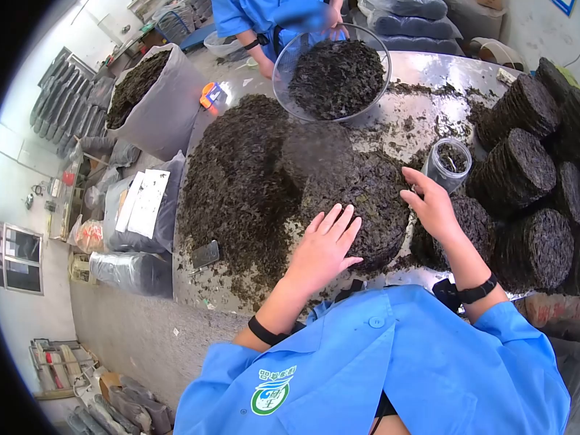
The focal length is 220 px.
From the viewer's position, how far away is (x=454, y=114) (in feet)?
2.07

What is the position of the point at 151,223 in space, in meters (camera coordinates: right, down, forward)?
(-0.627, 0.024, 0.861)

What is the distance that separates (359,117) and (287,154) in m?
0.35

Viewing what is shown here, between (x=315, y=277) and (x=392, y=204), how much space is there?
0.18m

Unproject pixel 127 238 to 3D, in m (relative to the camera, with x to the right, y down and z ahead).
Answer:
(-0.872, 0.106, 0.953)

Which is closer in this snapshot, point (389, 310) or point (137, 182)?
point (389, 310)

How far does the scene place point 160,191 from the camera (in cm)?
87.6

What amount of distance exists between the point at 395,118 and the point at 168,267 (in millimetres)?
1183

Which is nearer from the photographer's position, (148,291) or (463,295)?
(463,295)

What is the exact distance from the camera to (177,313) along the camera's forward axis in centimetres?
165.5

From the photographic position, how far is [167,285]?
36.78 inches

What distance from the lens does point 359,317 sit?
0.863 feet

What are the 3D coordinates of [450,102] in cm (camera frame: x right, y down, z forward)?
(63.1, -47.7, 64.6)

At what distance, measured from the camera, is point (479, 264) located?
241 millimetres

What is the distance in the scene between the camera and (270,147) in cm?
82.3

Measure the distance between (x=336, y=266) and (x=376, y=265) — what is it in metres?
0.18

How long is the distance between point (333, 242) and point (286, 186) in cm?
46.3

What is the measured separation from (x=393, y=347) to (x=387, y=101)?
2.780 ft

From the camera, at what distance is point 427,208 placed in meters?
0.29

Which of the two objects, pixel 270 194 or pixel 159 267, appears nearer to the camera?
pixel 270 194

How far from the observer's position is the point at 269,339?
0.32 m

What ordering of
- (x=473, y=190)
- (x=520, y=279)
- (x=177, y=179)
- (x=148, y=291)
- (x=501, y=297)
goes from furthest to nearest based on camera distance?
(x=177, y=179)
(x=148, y=291)
(x=473, y=190)
(x=520, y=279)
(x=501, y=297)

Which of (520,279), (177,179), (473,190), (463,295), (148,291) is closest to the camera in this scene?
(463,295)
